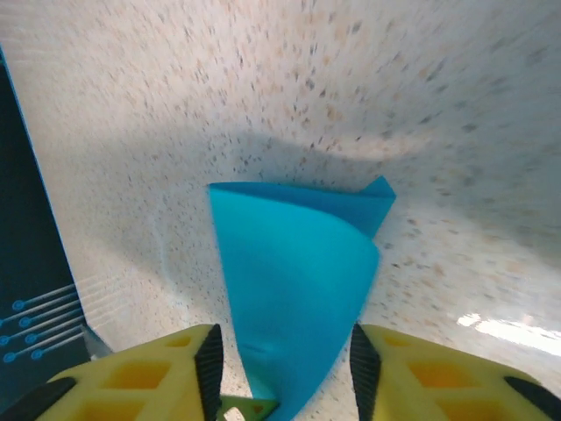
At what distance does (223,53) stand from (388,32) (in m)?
0.09

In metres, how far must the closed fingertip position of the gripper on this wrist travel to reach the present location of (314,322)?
0.08

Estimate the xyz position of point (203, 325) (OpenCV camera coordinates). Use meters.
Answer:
(-0.020, 0.029, 0.089)

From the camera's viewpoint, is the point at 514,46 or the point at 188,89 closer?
the point at 514,46

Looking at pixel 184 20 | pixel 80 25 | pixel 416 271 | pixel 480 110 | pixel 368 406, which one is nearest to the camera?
pixel 368 406

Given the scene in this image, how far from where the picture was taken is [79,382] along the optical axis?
6.3cm

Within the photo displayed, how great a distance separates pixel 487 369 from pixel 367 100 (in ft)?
0.31

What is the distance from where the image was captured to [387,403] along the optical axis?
6.4cm

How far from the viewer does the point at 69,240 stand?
57.1 centimetres

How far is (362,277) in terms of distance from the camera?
145 millimetres

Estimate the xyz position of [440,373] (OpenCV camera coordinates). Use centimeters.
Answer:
(3.3, 3.3, 7.1)

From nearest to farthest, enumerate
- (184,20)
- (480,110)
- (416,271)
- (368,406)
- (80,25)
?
1. (368,406)
2. (480,110)
3. (416,271)
4. (184,20)
5. (80,25)

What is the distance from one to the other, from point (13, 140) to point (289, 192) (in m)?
0.68

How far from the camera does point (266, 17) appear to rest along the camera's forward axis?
5.80 inches

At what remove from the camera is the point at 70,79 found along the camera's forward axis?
1.145 feet

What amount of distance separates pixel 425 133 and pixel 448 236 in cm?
3.6

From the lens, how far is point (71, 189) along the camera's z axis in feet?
1.53

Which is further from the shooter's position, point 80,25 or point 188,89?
point 80,25

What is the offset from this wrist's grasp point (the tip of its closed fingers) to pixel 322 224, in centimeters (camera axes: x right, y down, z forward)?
(1.5, -3.0, 5.1)

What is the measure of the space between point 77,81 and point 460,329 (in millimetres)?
382

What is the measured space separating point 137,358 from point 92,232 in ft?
1.44

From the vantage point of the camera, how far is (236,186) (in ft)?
0.61

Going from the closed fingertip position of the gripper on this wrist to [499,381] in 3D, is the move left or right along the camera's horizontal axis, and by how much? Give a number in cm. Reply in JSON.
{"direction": "right", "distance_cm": 3.8}

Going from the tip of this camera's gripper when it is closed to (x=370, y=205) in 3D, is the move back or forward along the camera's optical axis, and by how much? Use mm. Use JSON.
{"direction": "forward", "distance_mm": 41}

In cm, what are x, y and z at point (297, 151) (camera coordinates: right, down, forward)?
(0.7, -2.8, 15.6)

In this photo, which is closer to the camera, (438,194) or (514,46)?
(514,46)

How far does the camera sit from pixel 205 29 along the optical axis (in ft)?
0.58
